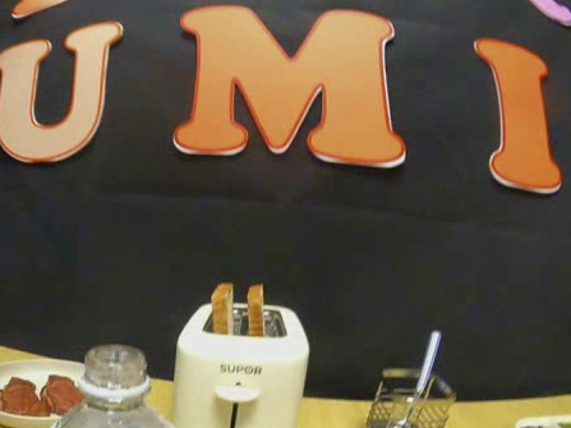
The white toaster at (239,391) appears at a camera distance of 0.27 meters.
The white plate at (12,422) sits 0.29 meters from the camera.
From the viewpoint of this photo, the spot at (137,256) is 0.61 meters away.
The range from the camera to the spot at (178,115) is 0.63 meters.
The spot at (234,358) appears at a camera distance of 0.28 meters.
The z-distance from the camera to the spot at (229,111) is 0.62 meters.
